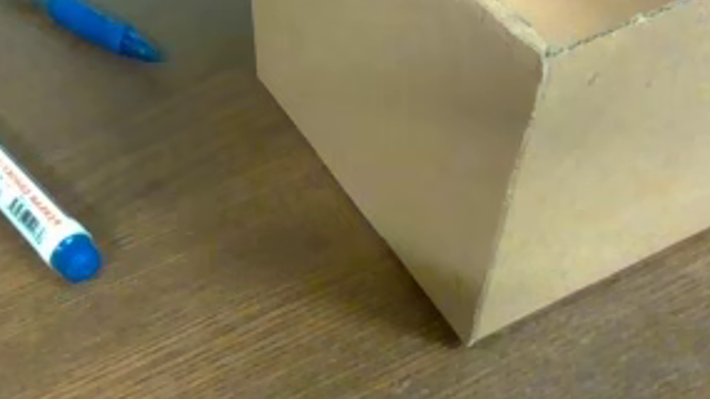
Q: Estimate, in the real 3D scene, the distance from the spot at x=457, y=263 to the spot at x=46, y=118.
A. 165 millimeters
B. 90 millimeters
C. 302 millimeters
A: A
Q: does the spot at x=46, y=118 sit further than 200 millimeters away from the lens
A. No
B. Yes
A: B
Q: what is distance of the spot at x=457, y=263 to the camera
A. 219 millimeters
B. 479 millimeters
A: A
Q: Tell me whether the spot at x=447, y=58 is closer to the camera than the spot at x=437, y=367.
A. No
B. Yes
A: B
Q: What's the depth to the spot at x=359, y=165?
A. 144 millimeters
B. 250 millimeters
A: B
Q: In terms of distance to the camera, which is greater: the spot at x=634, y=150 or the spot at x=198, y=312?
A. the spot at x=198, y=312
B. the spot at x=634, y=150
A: A
